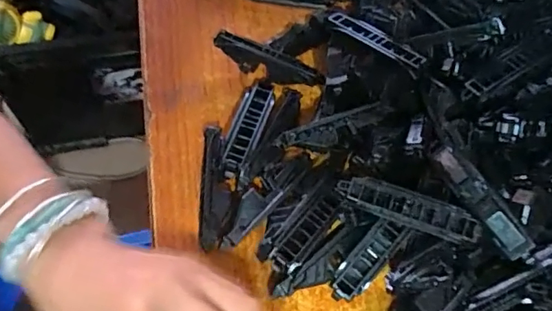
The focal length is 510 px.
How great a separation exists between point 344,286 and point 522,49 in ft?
0.632

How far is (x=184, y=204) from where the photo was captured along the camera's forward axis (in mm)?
323

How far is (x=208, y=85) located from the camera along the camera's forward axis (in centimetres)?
36.5

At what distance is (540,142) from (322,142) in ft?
0.430

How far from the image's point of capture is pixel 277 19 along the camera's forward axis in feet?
1.317

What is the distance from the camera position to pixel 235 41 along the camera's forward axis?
35.8 centimetres

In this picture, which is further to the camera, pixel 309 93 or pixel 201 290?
pixel 309 93

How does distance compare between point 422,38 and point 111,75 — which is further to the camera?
point 111,75

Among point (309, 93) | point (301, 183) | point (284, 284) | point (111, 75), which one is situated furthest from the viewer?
point (111, 75)

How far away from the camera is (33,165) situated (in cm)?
30.6

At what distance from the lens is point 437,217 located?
0.944ft

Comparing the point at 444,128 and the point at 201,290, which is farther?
the point at 444,128

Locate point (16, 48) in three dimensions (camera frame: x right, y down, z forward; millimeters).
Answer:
(-366, -151, 714)

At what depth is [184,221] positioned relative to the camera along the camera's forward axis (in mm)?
318

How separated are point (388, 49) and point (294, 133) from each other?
8.6cm

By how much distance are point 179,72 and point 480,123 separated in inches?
8.18

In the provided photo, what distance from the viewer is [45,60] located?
2.430 ft

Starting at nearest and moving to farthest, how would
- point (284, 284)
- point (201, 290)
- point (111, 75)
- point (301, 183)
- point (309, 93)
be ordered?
point (201, 290) < point (284, 284) < point (301, 183) < point (309, 93) < point (111, 75)

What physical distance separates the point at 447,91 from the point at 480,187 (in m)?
0.068

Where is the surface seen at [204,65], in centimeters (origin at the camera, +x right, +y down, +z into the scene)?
(-5.2, -6.6, 37.2)

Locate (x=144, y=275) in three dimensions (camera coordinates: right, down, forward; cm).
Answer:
(-6.5, 6.0, 25.2)

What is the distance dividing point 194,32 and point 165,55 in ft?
0.100

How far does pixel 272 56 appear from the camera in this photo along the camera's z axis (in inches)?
14.15
